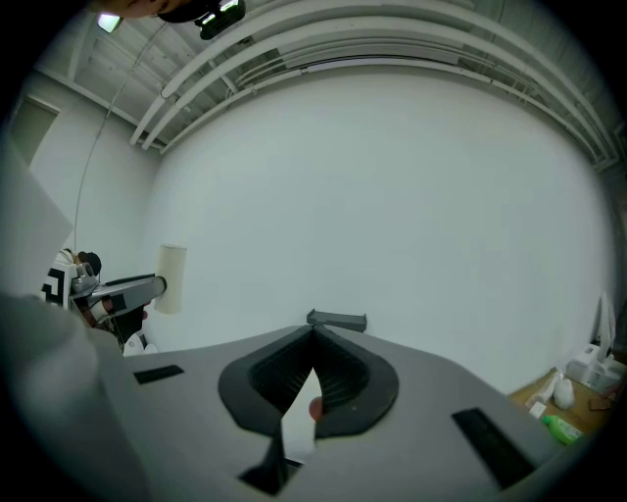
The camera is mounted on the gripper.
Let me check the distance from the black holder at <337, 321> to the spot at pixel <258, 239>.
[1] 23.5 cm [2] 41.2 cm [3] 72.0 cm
2
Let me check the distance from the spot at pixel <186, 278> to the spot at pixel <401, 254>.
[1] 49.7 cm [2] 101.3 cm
2
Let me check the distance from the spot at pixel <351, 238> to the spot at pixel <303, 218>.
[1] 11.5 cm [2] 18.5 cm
2
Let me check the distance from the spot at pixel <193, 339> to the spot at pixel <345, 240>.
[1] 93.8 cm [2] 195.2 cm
1
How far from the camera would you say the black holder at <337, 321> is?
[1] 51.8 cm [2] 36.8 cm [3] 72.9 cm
2
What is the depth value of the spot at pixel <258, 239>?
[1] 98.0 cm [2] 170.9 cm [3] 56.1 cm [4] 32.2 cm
3
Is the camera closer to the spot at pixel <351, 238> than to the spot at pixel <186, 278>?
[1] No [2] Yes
2
